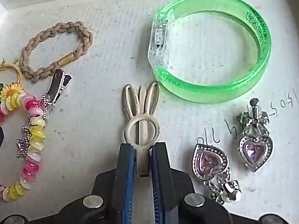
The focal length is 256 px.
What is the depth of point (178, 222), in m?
0.073
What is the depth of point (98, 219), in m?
0.074
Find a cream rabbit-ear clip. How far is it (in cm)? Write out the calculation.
Position in the image: (141, 111)
Opposite edges: (124, 128), (159, 128)
Size in pixels = 159 - 124 = 35 px
Actual size ~ 1.9 cm
Distance = focal length * actual size / size in pixels = 256 * 1.9 / 35 = 13.9 cm
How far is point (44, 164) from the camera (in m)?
0.144
